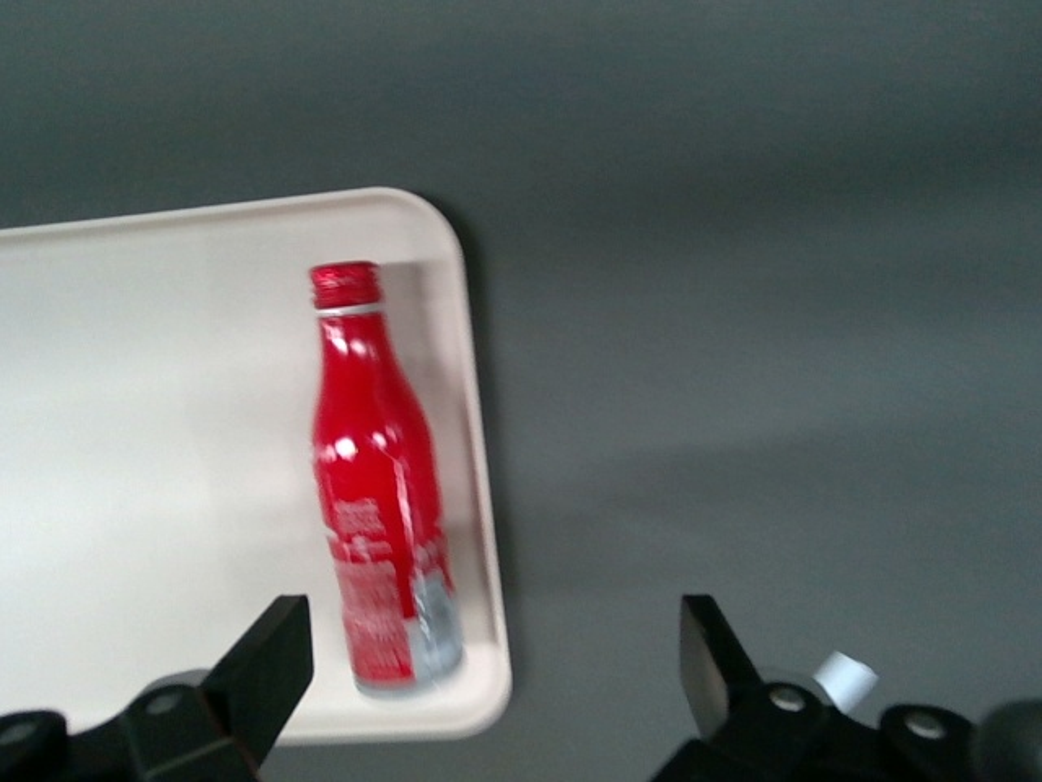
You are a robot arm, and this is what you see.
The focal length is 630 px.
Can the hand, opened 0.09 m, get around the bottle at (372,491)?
yep

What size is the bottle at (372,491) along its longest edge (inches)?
about 7.2 in

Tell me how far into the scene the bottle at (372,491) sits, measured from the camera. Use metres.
about 0.258 m

